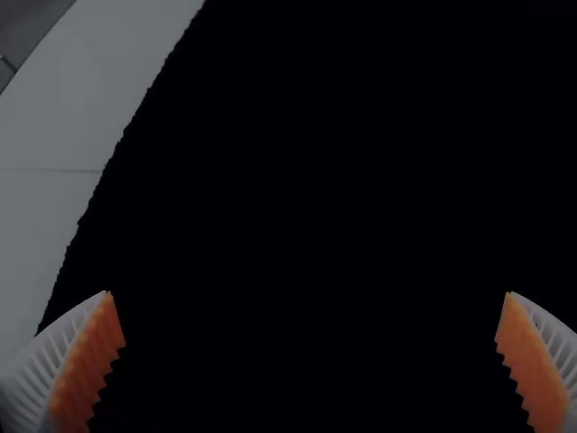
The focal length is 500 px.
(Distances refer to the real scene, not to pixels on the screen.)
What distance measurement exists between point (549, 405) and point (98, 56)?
0.44 m

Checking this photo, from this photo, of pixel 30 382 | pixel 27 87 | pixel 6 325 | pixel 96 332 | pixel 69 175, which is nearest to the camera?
pixel 30 382

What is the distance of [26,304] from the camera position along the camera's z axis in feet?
0.83

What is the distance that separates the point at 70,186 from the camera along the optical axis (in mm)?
304

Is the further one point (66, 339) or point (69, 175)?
point (69, 175)

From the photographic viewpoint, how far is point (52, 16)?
199.1cm

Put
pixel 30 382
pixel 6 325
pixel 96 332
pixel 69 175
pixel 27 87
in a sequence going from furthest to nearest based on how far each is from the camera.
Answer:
pixel 27 87 > pixel 69 175 > pixel 6 325 > pixel 96 332 > pixel 30 382

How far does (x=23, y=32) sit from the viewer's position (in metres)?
1.95

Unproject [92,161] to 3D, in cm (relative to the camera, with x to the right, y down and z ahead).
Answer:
(-15.7, -4.5, 31.6)

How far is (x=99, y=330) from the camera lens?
110 mm

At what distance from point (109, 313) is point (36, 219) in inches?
8.72

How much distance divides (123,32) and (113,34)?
12 mm

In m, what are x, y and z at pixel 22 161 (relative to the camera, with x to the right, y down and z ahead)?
(-0.229, -0.050, 0.322)

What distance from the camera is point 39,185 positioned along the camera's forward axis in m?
0.31

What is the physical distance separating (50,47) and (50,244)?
0.878ft

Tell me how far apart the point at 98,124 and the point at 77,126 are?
0.02 meters

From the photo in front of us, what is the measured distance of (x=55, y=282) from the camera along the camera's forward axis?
9.84 inches

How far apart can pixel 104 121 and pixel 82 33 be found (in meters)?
0.17

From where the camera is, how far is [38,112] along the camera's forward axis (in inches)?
13.99

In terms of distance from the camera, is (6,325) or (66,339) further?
(6,325)

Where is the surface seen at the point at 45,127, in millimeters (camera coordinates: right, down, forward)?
(-220, -80, 342)

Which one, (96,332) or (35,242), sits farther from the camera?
(35,242)

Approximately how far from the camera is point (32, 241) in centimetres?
27.9
